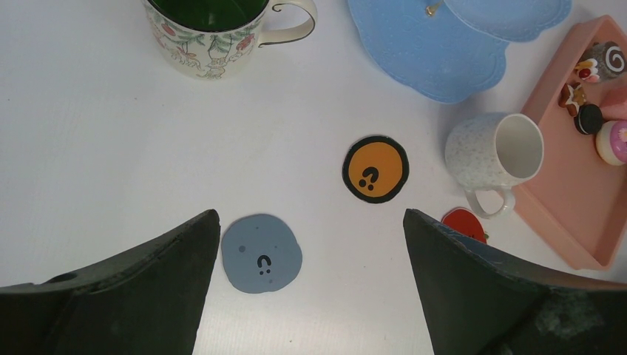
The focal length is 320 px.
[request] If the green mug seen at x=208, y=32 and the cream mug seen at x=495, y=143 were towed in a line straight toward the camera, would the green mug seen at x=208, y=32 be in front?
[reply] yes
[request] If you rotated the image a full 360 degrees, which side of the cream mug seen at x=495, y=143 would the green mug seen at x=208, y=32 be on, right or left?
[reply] left
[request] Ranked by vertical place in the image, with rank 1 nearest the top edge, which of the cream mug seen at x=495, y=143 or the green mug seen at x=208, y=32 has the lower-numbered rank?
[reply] the green mug
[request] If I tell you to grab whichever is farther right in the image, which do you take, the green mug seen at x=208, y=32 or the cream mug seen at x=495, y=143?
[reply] the cream mug
